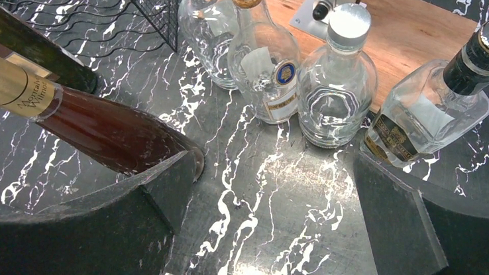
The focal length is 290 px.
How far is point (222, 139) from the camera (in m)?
0.455
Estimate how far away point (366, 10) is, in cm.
22.6
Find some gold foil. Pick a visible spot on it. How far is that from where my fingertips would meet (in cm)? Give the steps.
Where the fingertips would meet: at (273, 155), depth ~ 14.9 cm
Gold foil: at (24, 89), depth ~ 18.0 cm
Ahead = object depth - fingertip depth = 18.0 - 14.9 = 3.1 cm
Right of the fingertips ~ -15.8 cm
Down from the fingertips ~ -3.7 cm
Distance = sqrt(ahead**2 + right**2 + down**2) = sqrt(3.1**2 + (-15.8)**2 + (-3.7)**2) = 16.5 cm
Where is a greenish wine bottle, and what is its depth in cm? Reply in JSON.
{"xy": [24, 46], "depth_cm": 37.9}
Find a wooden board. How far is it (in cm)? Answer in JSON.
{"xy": [420, 33], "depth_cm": 47.1}
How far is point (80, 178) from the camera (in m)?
0.457
